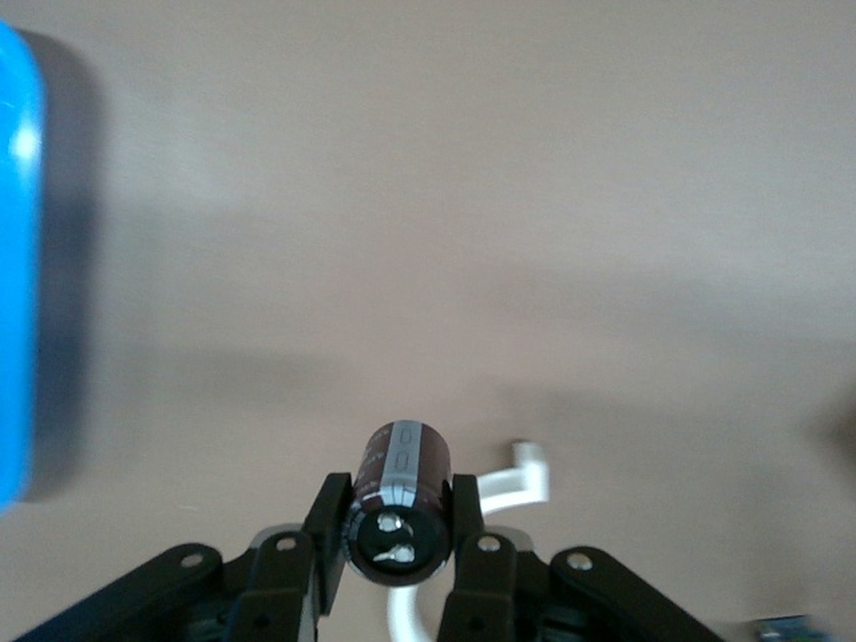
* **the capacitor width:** 0.025 m
